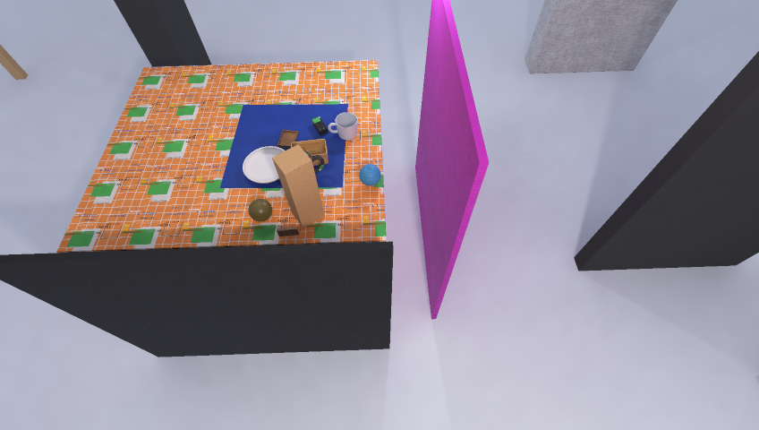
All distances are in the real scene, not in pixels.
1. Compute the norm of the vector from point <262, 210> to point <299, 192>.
~16.3cm
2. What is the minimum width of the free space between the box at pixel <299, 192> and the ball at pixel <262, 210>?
~5.2cm
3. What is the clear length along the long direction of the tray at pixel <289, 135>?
~6.7cm
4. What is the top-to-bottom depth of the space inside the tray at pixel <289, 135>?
~0.8cm
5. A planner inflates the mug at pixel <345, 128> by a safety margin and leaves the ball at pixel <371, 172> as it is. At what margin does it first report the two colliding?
~15.6cm
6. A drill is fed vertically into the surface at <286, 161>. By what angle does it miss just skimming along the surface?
~90 deg
